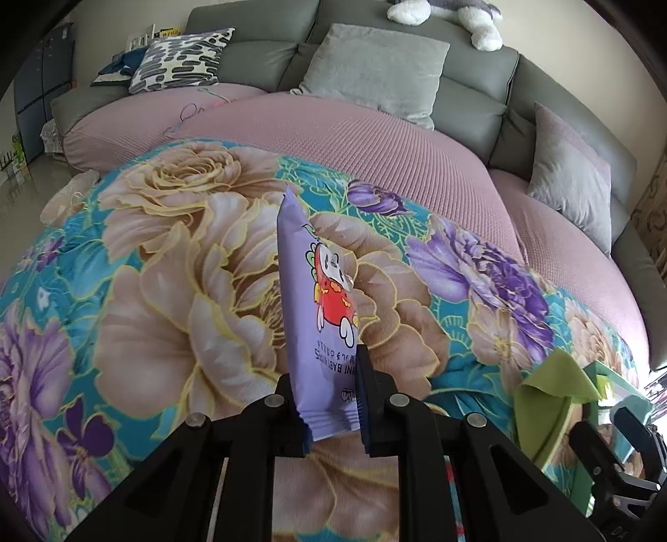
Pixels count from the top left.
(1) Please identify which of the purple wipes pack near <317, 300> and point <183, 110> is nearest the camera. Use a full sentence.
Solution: Weighing the purple wipes pack near <317, 300> against point <183, 110> for camera distance, the nearer is the purple wipes pack near <317, 300>.
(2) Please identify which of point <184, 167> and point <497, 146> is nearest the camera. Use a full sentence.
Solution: Weighing point <184, 167> against point <497, 146> for camera distance, the nearer is point <184, 167>.
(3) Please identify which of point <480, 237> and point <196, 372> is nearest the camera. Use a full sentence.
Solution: Weighing point <480, 237> against point <196, 372> for camera distance, the nearer is point <196, 372>.
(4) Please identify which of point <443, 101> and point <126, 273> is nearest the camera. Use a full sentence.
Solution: Weighing point <443, 101> against point <126, 273> for camera distance, the nearer is point <126, 273>.
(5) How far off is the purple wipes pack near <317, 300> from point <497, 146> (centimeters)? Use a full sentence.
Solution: The distance from point <497, 146> to the purple wipes pack near <317, 300> is 91.5 cm.
